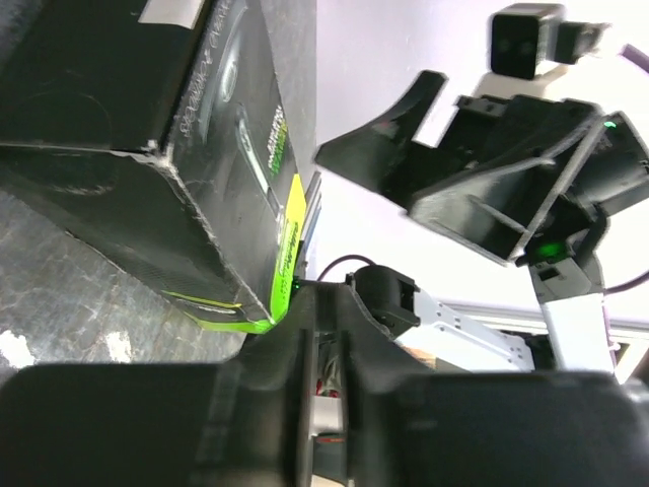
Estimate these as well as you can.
To hide the part of the box seen at (145, 136), which half of the photo should you cover, the left or right?
Left
Compared with the left side of the image, does the right side show less or more of the box seen at (145, 136)?
Less
